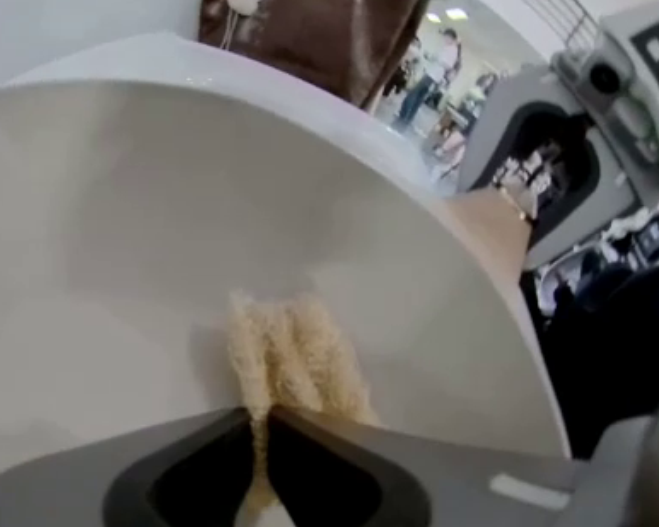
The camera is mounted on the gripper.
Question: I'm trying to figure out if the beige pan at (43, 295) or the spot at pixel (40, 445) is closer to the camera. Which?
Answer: spot at pixel (40, 445)

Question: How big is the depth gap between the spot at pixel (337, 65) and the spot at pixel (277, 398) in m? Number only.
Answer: 0.302

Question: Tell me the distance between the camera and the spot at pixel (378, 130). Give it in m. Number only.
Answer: 0.334

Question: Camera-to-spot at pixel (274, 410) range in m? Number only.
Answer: 0.095

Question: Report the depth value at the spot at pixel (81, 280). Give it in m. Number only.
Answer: 0.082

